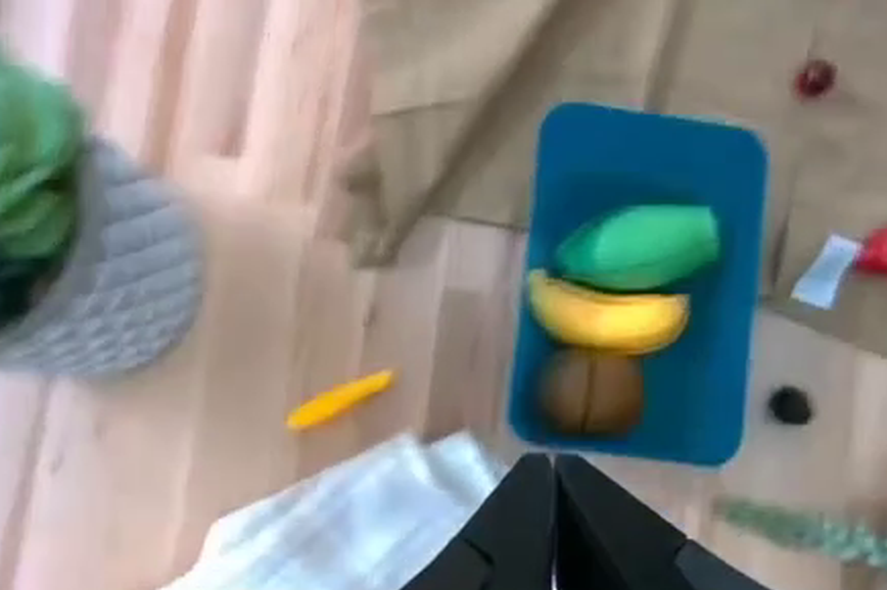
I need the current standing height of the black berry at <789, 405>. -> 0.7in
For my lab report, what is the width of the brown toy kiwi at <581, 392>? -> 2.2in
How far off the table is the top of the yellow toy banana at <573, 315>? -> 1.4in
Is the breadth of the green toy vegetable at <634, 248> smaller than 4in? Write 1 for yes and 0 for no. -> 1
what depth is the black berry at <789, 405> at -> 15.9in
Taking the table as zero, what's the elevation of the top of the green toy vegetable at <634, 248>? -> 2.0in
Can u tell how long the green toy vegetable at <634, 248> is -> 3.6in
